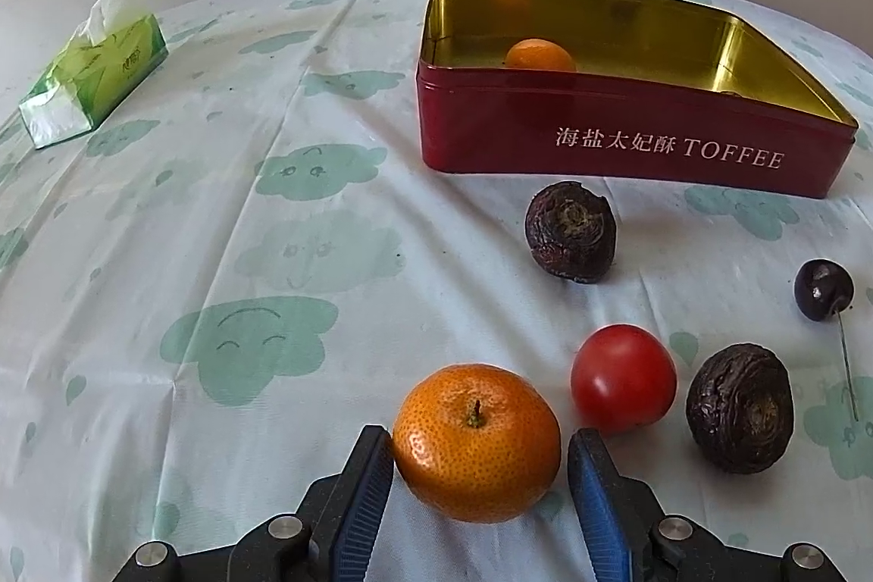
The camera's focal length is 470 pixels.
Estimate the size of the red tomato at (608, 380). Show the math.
Actual span: about 3.0 cm
Opposite edges: (570, 391), (672, 362)
Apparent span = sqrt((672 - 570)^2 + (391 - 362)^2) = 106 px
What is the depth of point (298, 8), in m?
0.378
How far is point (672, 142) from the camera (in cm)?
18.9
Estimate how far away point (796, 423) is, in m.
0.135
